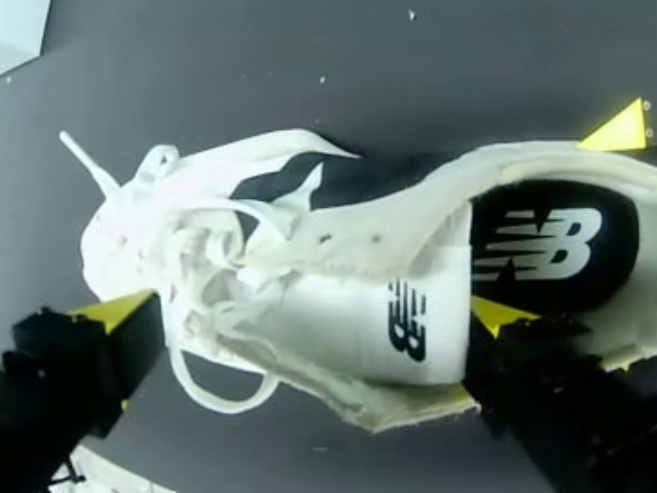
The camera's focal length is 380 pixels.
Which one's nearer, the spot at pixel x=362, y=450 or the spot at pixel x=491, y=289? Format: JSON -> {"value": "spot at pixel x=491, y=289"}
The spot at pixel x=183, y=2 and the spot at pixel x=560, y=185: which one is nearer to the camera? Format: JSON -> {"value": "spot at pixel x=560, y=185"}
how far is it the spot at pixel x=529, y=216 to the spot at pixel x=294, y=96
(Unit: inches) Format: JSON -> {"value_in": 5.3}
Say the depth of the spot at pixel x=294, y=96. (Unit: inches) Format: JSON -> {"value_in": 7.7}
Does the gap between the lens and the spot at pixel x=142, y=392 exceed 20 inches? Format: JSON -> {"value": false}
What is the direct line distance between the spot at pixel x=491, y=289 and the spot at pixel x=183, y=2, in inches? Format: JSON -> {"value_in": 9.8}
